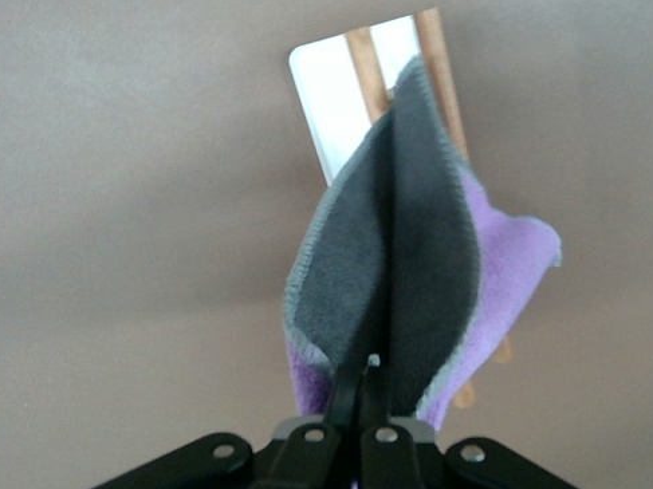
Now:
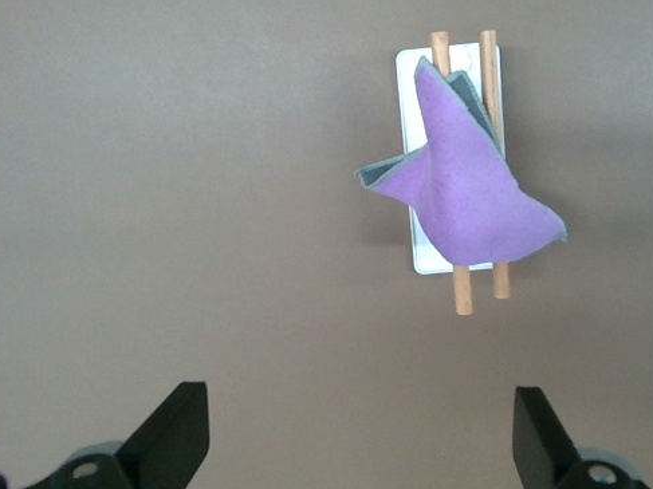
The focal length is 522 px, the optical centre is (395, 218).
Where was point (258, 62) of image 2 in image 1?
[83, 100]
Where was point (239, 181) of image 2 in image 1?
[104, 272]
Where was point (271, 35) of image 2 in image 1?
[92, 56]
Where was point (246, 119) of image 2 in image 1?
[88, 187]
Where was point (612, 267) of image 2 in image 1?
[604, 262]
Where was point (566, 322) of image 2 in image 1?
[562, 336]
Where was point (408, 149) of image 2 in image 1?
[332, 179]
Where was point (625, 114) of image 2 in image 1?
[597, 78]
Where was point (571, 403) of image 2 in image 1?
[580, 419]
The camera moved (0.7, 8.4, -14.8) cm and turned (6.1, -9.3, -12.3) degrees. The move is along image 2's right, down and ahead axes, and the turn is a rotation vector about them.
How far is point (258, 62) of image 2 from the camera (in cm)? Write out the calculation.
In image 1: (83, 100)
Lens distortion: small
Corrected for the turn = (83, 100) rotated by (-6.1, 9.3, 12.3) degrees = (216, 115)
Shift in y = 115 - 62 = 53 px
Pixels from centre = 115 - 218 = -103 px
Depth = (focal length · move down - pixels from centre · move ahead) / shift = (522 · 8.4 - (-103) · (-14.8)) / 53 = (4384.8 - 1524.4) / 53 = 2860.4 / 53 = 54.0 cm
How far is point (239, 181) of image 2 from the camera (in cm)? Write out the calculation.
In image 1: (104, 272)
Lens distortion: small
Corrected for the turn = (104, 272) rotated by (-6.1, 9.3, 12.3) degrees = (194, 272)
Shift in y = 272 - 181 = 91 px
Pixels from centre = 272 - 218 = 54 px
Depth = (focal length · move down - pixels from centre · move ahead) / shift = (522 · 8.4 - 54 · (-14.8)) / 91 = (4384.8 - (-799.2)) / 91 = 5184 / 91 = 57.0 cm
